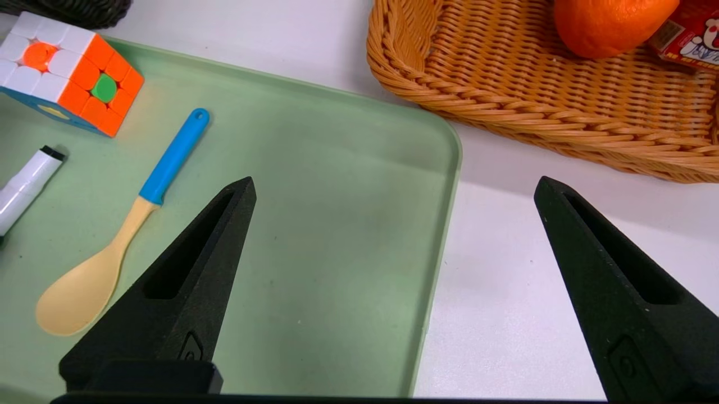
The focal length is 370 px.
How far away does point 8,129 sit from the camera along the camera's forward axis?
0.284 meters

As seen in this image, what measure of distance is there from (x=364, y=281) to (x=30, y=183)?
0.839 feet

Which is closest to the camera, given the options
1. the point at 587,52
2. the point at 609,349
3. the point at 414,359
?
the point at 609,349

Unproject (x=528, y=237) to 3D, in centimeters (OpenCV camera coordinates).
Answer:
(12.2, 2.4, 26.8)

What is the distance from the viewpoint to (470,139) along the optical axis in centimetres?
28.6

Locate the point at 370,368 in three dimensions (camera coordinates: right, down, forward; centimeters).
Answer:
(0.5, 11.0, 24.3)

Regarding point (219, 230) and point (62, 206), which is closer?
point (219, 230)

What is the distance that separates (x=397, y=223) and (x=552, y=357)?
140 mm

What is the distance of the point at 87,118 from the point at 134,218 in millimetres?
77

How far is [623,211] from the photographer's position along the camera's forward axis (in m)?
0.273

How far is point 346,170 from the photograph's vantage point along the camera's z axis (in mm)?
277

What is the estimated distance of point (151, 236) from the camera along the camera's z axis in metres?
0.265

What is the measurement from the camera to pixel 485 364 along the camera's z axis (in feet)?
0.807

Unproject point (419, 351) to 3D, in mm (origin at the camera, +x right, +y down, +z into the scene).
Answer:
(38, 98, 241)

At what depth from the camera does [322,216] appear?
10.57 inches

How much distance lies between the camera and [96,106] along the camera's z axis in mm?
256

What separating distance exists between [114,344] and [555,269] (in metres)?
0.271

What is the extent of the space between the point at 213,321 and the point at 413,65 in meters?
0.233

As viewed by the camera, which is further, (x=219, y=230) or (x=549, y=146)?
(x=549, y=146)

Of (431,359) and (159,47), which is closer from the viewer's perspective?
(431,359)

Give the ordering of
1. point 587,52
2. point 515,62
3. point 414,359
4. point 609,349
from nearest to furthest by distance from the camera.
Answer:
point 609,349 → point 414,359 → point 587,52 → point 515,62

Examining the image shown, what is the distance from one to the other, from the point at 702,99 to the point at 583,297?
0.985ft

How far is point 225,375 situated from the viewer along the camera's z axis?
24.2 cm
